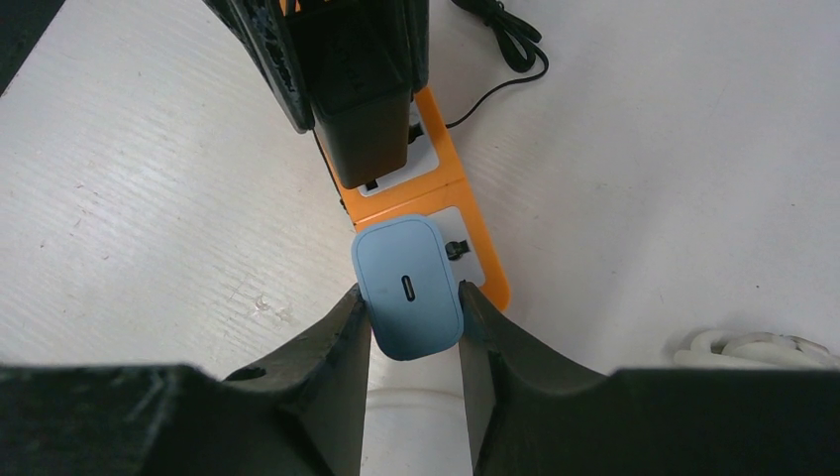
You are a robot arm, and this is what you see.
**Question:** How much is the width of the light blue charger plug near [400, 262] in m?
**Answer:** About 0.027 m.

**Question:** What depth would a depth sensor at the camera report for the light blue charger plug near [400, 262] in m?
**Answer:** About 0.126 m.

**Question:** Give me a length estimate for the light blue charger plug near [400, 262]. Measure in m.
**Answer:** About 0.042 m.

